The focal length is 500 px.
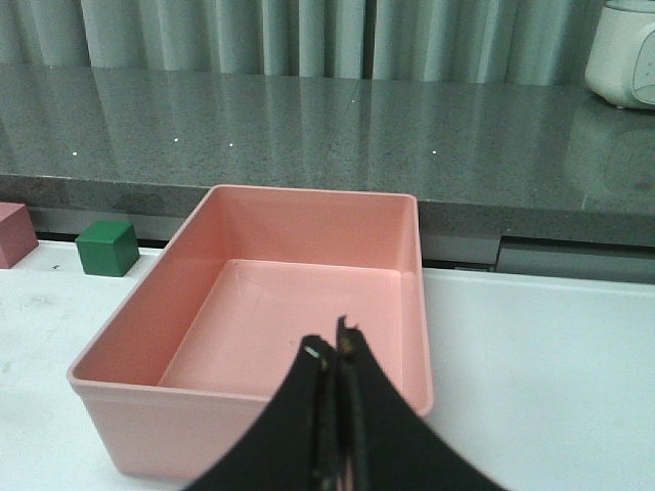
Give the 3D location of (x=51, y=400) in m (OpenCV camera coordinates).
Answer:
(-0.237, 0.145, 0.442)

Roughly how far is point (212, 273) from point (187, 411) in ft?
0.873

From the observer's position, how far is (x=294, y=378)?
0.091 m

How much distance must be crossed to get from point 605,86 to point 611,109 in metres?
0.043

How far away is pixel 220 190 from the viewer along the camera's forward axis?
586 mm

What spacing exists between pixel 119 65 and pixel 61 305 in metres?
0.846

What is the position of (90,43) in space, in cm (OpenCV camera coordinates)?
(-55.1, -44.9, 119.9)

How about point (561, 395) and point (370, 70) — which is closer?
point (561, 395)

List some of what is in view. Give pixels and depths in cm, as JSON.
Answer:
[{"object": "pink bin", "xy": [184, 430], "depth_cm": 33.7}]

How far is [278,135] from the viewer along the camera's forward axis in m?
0.781

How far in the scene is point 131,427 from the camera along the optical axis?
34.4cm

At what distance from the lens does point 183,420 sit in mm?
333

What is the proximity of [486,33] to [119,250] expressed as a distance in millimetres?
862

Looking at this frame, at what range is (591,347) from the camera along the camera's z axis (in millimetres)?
503

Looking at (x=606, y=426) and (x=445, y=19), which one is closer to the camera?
(x=606, y=426)

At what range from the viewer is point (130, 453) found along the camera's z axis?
36.2 cm

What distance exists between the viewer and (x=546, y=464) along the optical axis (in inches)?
15.27

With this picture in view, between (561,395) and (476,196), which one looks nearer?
(561,395)
